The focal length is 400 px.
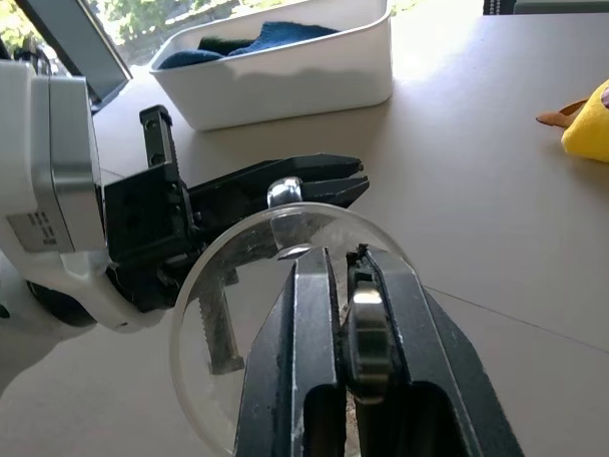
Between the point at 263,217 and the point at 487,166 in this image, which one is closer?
the point at 263,217

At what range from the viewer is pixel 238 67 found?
397 mm

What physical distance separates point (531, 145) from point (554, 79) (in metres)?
0.103

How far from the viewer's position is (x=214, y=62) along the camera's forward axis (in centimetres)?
40.0

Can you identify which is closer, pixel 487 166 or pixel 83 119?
pixel 83 119

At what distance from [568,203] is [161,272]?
28.0 centimetres

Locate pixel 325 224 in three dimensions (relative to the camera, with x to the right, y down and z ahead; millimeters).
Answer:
(7, -1, 134)

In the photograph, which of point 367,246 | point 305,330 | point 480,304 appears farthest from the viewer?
point 480,304

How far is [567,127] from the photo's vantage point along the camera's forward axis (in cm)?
32.7

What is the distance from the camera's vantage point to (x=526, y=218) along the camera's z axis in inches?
11.34

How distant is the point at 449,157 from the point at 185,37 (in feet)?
1.113

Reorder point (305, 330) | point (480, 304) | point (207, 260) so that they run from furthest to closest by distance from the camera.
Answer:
point (480, 304), point (207, 260), point (305, 330)

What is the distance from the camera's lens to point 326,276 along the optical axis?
0.080 metres

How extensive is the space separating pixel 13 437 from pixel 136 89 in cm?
52.6

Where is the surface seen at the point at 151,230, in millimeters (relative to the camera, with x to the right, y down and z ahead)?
(-59, 1, 154)

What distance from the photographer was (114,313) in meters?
0.159

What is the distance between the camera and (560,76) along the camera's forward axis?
38.4 centimetres

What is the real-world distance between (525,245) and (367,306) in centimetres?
24.7

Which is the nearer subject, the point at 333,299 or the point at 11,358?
the point at 333,299

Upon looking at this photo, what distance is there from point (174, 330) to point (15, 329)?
0.282ft

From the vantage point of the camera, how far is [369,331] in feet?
0.215

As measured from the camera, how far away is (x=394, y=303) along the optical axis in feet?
0.236

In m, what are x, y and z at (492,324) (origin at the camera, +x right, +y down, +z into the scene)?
(0.115, 0.059, 0.245)
